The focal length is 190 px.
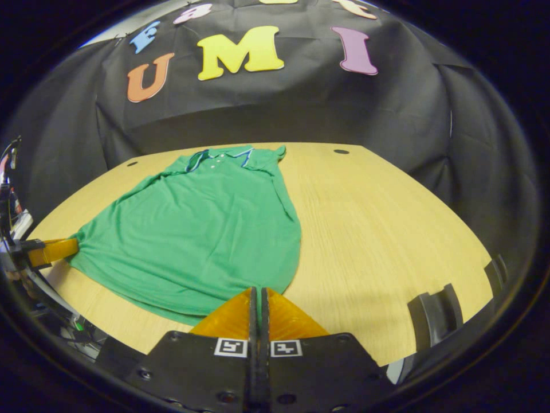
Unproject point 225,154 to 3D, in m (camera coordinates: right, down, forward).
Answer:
(-0.150, -0.184, 0.531)

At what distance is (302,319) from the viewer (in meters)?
0.092

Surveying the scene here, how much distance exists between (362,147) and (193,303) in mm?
762

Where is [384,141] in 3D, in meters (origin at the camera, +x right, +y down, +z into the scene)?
(0.453, -0.301, 0.616)

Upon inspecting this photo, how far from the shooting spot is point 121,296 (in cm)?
13.8

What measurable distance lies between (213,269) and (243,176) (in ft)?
0.837

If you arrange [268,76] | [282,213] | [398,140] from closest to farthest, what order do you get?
[282,213] < [268,76] < [398,140]

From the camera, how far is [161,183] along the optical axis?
37.8 cm

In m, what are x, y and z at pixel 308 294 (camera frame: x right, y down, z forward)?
(0.036, 0.101, 0.166)

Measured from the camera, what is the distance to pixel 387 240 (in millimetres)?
223

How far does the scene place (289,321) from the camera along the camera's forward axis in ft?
0.299

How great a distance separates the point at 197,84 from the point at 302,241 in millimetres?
769

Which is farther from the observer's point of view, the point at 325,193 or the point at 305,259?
the point at 325,193

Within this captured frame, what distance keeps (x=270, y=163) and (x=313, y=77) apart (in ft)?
1.488

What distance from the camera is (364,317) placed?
0.135 m

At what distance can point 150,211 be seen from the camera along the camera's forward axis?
0.951 ft

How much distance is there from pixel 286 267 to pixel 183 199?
9.69 inches

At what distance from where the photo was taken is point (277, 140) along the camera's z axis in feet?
2.263

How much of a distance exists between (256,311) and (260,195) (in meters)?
0.247

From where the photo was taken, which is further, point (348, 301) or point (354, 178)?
point (354, 178)

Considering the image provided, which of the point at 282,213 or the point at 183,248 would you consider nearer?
the point at 183,248

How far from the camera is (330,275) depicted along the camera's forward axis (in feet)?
0.608

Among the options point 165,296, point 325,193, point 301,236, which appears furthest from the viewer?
point 325,193
